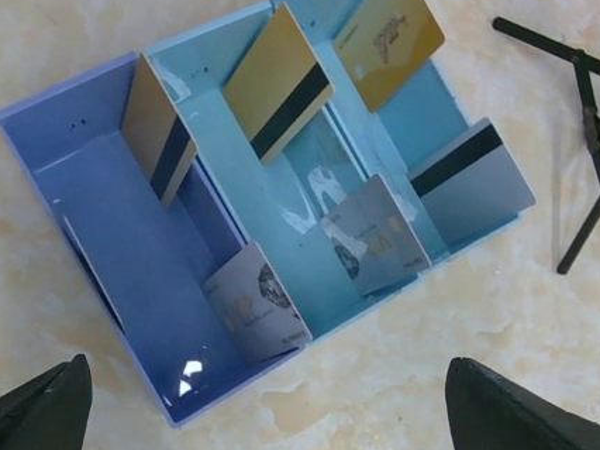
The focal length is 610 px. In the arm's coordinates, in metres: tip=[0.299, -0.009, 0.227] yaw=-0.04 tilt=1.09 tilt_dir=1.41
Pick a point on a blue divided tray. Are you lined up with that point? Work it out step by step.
Blue divided tray: pixel (150, 248)
Where the gripper would land if it went straight down: (191, 400)
Gap right in the picture ≈ -0.023 m
Gap up in the picture ≈ 0.088 m
Picture right, in the arm's axes = (cos(yaw), sin(yaw)) = (cos(-0.04), sin(-0.04)) = (0.999, -0.040)
Picture up, in the arm's axes = (-sin(yaw), cos(yaw)) = (0.040, 0.999)
Move = gap right · picture right + gap up · picture up = -0.023 · (0.999, -0.040) + 0.088 · (0.040, 0.999) = (-0.019, 0.089) m
Goal = tip + move = (0.299, -0.009) + (-0.019, 0.089) = (0.280, 0.080) m
Length of the move = √((-0.019)² + 0.089²) = 0.091 m
Lined up (within 0.02 m)? 0.091 ≥ 0.02, so no
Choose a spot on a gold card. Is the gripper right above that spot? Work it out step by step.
Gold card: pixel (386, 41)
Where the gripper would land if it went straight down: (191, 400)
Gap right in the picture ≈ 0.108 m
Gap up in the picture ≈ 0.209 m
Picture right, in the arm's axes = (cos(yaw), sin(yaw)) = (cos(-0.04), sin(-0.04)) = (0.999, -0.040)
Picture up, in the arm's axes = (-sin(yaw), cos(yaw)) = (0.040, 0.999)
Move = gap right · picture right + gap up · picture up = 0.108 · (0.999, -0.040) + 0.209 · (0.040, 0.999) = (0.116, 0.204) m
Goal = tip + move = (0.299, -0.009) + (0.116, 0.204) = (0.415, 0.195) m
Length of the move = √(0.116² + 0.204²) = 0.235 m
Lined up (within 0.02 m)? 0.235 ≥ 0.02, so no
